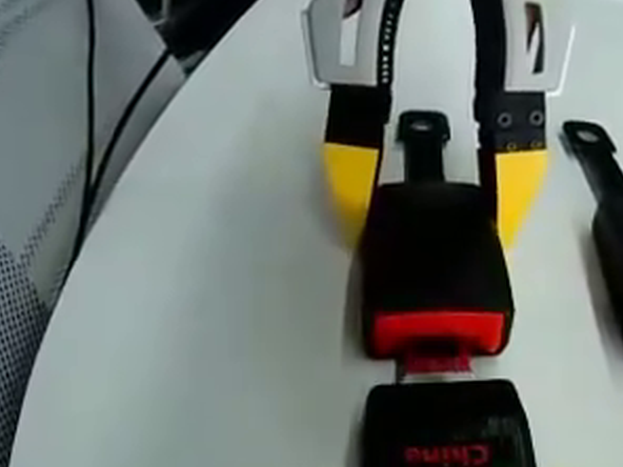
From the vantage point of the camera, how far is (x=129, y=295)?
19.7 centimetres

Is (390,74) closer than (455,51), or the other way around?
(390,74)

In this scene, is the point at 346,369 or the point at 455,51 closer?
the point at 346,369

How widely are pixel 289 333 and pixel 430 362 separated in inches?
2.20

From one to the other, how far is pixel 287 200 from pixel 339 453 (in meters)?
0.125

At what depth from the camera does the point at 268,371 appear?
0.159 meters

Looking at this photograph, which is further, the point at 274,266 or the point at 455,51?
the point at 455,51

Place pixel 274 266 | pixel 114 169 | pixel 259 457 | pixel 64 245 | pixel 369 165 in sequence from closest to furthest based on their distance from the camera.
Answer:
pixel 259 457
pixel 369 165
pixel 274 266
pixel 64 245
pixel 114 169

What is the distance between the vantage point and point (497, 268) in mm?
140

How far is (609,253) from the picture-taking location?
15.0 centimetres

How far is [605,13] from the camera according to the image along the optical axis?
1.207 feet

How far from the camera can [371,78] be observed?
0.148m

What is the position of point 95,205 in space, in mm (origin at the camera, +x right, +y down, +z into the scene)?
(-136, -21, 255)

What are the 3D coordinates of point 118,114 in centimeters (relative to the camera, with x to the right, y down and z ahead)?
(-13.7, -8.3, 28.3)

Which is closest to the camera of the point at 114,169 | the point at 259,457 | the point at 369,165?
the point at 259,457

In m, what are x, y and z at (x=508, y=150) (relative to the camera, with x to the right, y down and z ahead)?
(0.073, -0.033, 0.157)

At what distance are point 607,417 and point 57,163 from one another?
0.308 metres

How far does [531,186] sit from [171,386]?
0.530 feet

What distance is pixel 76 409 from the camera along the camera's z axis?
16.0 cm

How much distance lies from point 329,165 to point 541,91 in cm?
8.6

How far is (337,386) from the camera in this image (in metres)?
0.150

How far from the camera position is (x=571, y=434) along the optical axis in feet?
0.391

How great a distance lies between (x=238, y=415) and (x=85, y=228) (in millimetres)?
161
